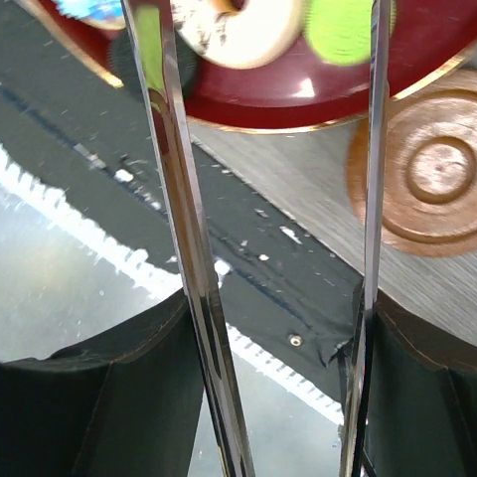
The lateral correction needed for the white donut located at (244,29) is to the left.
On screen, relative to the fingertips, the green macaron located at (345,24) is higher.
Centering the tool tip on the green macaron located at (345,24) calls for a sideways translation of 3.0 centimetres to the right.
